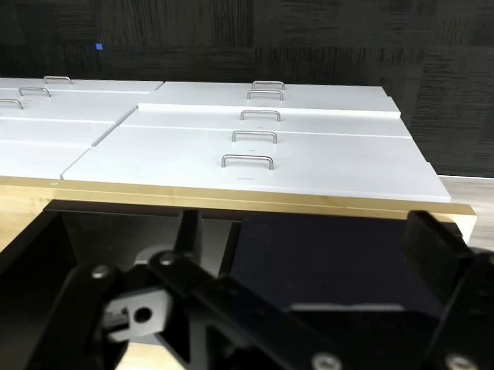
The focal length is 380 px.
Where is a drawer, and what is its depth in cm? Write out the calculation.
Location: (296, 122)
Endpoints: (130, 115), (405, 126)
Apparent span = √((405 - 130)² + (126 - 115)²) = 275 px
Actual span ≈ 75.3 cm
Distance = focal length × actual span / apparent span = 380 × 75.3 / 275 = 104.1 cm
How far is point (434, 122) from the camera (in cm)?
143.0
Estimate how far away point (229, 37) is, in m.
1.377
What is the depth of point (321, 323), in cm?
9.2
